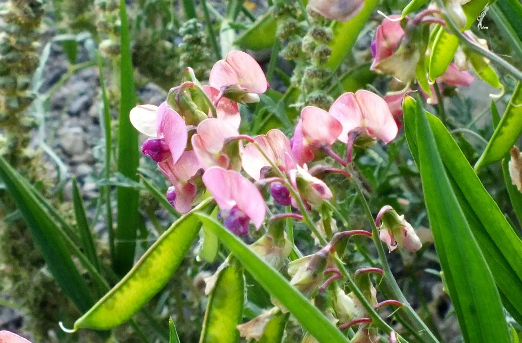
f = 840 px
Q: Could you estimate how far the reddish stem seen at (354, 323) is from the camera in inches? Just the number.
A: 10.7
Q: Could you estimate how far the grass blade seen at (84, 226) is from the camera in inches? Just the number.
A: 20.7
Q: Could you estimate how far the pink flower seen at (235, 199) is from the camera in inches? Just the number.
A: 10.3
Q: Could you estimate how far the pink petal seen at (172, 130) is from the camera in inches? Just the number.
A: 10.9
